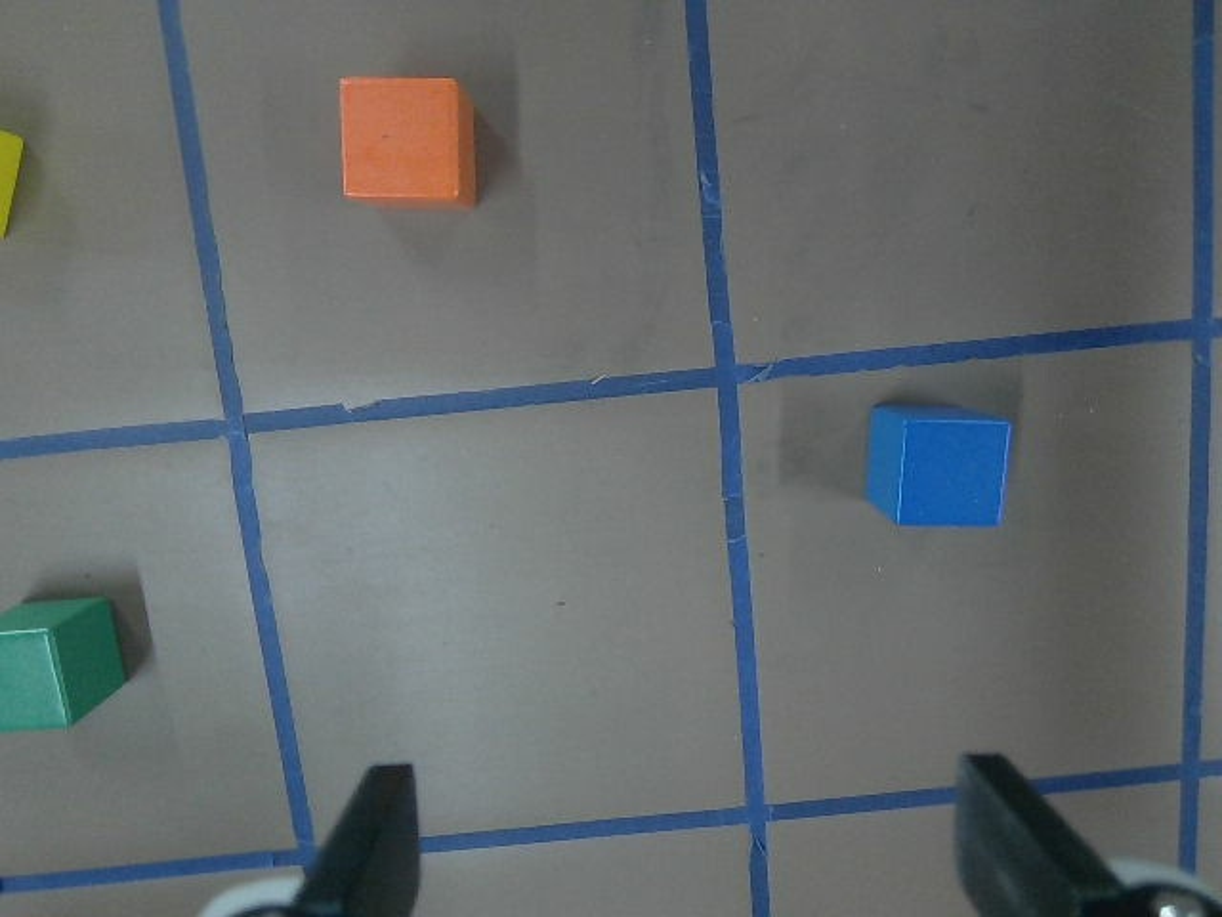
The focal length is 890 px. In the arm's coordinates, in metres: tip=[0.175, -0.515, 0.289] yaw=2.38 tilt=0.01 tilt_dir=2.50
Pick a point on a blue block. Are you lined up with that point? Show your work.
Blue block: at (940, 459)
Where the gripper would land: (636, 509)
Offset right in the image ~ 0.135 m
Offset up in the image ~ 0.029 m
Image right, in the arm's axes = (cos(yaw), sin(yaw)) = (cos(2.38), sin(2.38)) = (-0.724, 0.690)
Image up, in the arm's axes = (-sin(yaw), cos(yaw)) = (-0.690, -0.724)
Move = offset right * image right + offset up * image up = 0.135 * (-0.724, 0.690) + 0.029 * (-0.690, -0.724) = (-0.118, 0.072) m
Target = tip + move = (0.175, -0.515) + (-0.118, 0.072) = (0.057, -0.443) m
Length of the move = sqrt((-0.118)**2 + 0.072**2) = 0.138 m
Lined up (within 0.02 m)? 0.138 >= 0.02, so no
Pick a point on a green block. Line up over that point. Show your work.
Green block: at (62, 663)
Where the gripper would land: (636, 509)
Offset right in the image ~ -0.272 m
Offset up in the image ~ -0.061 m
Image right, in the arm's axes = (cos(yaw), sin(yaw)) = (cos(2.38), sin(2.38)) = (-0.724, 0.690)
Image up, in the arm's axes = (-sin(yaw), cos(yaw)) = (-0.690, -0.724)
Move = offset right * image right + offset up * image up = -0.272 * (-0.724, 0.690) + (-0.061) * (-0.690, -0.724) = (0.239, -0.144) m
Target = tip + move = (0.175, -0.515) + (0.239, -0.144) = (0.414, -0.659) m
Length of the move = sqrt(0.239**2 + (-0.144)**2) = 0.279 m
Already lined up (within 0.02 m)? 0.279 >= 0.02, so no
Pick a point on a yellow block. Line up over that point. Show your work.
Yellow block: at (10, 144)
Where the gripper would land: (636, 509)
Offset right in the image ~ -0.286 m
Offset up in the image ~ 0.181 m
Image right, in the arm's axes = (cos(yaw), sin(yaw)) = (cos(2.38), sin(2.38)) = (-0.724, 0.690)
Image up, in the arm's axes = (-sin(yaw), cos(yaw)) = (-0.690, -0.724)
Move = offset right * image right + offset up * image up = -0.286 * (-0.724, 0.690) + 0.181 * (-0.690, -0.724) = (0.082, -0.328) m
Target = tip + move = (0.175, -0.515) + (0.082, -0.328) = (0.257, -0.843) m
Length of the move = sqrt(0.082**2 + (-0.328)**2) = 0.338 m
Already lined up (within 0.02 m)? 0.338 >= 0.02, so no
